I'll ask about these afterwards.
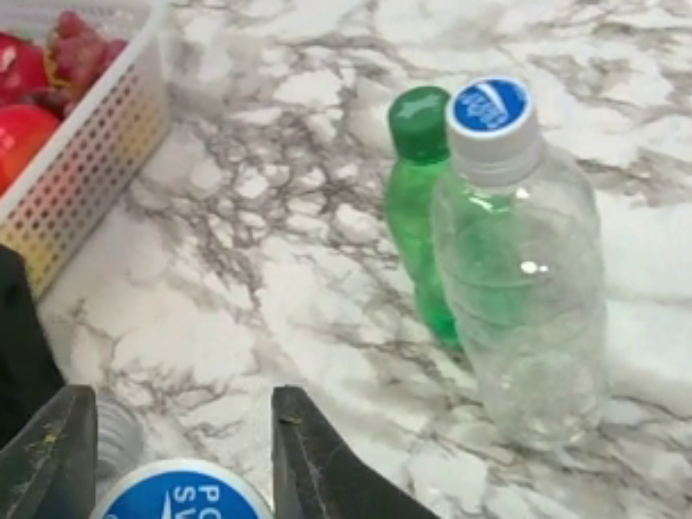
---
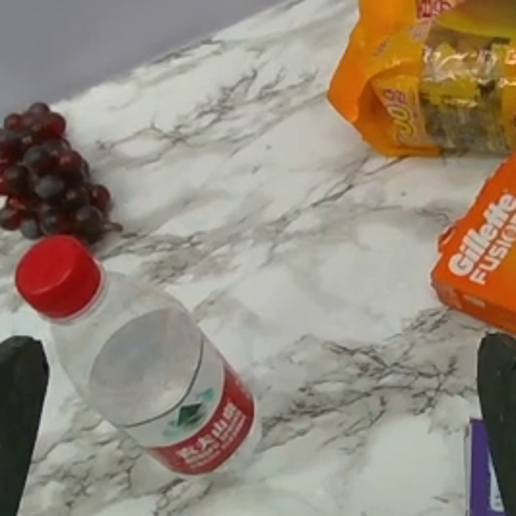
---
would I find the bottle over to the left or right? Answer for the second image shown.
left

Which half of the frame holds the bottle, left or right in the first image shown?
right

